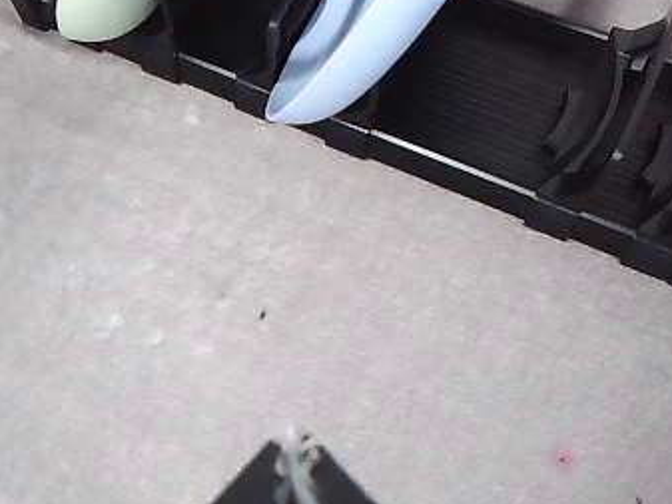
I want to know how far point (669,441) is from the camera.
=> around 42.2 cm
I want to know how far point (130,443) is from the camera.
=> around 42.7 cm
I want to know how far point (565,423) is from the camera.
=> around 42.6 cm
I want to know how far point (32,132) is from the camera.
=> around 49.4 cm
I want to know how far point (595,413) is from the camera.
=> around 42.8 cm
